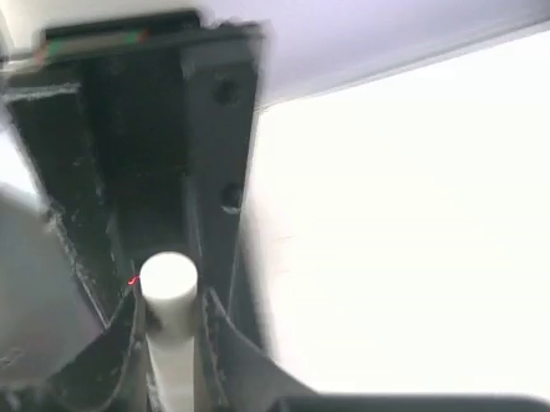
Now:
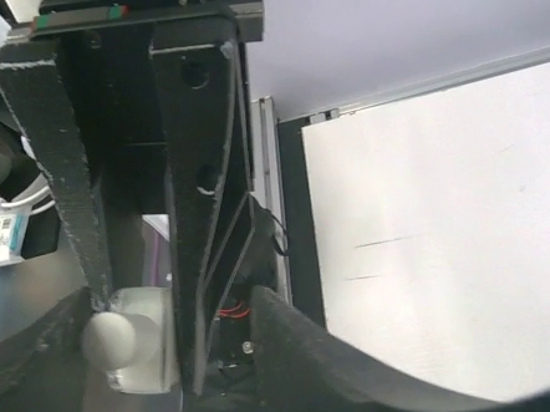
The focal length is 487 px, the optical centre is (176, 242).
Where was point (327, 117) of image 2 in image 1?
hidden
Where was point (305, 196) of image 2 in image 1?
hidden
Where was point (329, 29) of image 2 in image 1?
hidden
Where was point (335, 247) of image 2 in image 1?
[259, 237]
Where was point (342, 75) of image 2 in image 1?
hidden
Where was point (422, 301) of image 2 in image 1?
[345, 283]
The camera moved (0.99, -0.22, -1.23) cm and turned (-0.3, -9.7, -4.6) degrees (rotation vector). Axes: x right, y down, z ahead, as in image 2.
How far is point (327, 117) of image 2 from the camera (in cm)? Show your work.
Same point in image 1: hidden, so can't triangulate
Depth ≈ 70.9 cm
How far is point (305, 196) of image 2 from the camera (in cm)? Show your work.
Same point in image 1: hidden, so can't triangulate
Depth ≈ 62.7 cm
